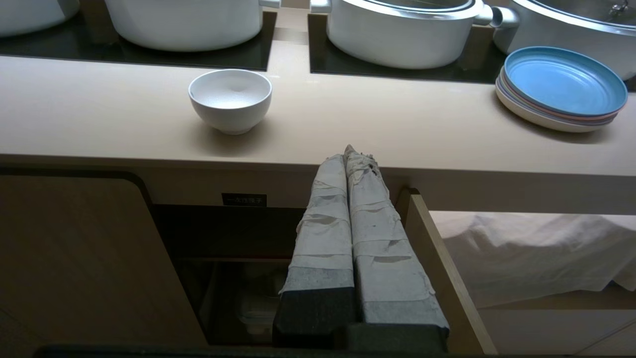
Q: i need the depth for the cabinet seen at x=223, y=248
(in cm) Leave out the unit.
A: 79.5
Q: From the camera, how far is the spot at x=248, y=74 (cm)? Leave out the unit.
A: 49.3
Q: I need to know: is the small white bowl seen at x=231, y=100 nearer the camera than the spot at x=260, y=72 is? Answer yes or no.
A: yes
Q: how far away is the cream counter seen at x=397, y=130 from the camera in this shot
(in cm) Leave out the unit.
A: 51.8
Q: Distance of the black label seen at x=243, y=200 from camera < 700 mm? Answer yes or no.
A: yes
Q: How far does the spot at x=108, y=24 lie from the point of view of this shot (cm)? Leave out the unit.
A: 74.0
